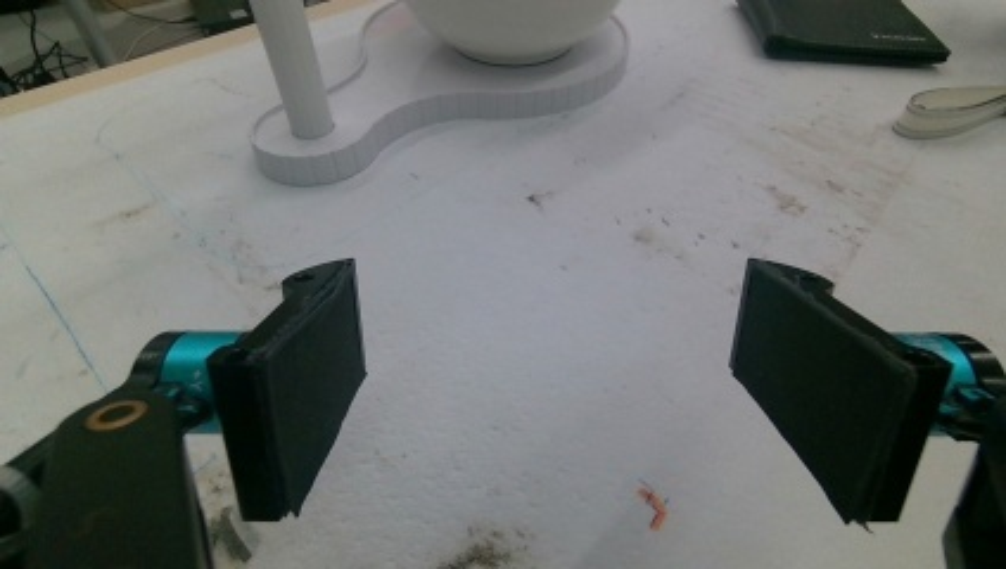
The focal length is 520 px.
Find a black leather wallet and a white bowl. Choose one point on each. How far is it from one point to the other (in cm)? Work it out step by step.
Black leather wallet: at (819, 29), depth ≈ 33.5 cm
White bowl: at (508, 32), depth ≈ 25.9 cm
Gap in the image plane ≈ 20.9 cm
Depth gap = 33.5 − 25.9 = 7.6 cm
Distance = √(gap in the image plane² + depth gap²) = √(20.9² + 7.6²) = 22.2 cm
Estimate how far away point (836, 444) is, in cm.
7.8
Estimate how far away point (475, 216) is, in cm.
22.6
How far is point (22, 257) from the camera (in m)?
0.205
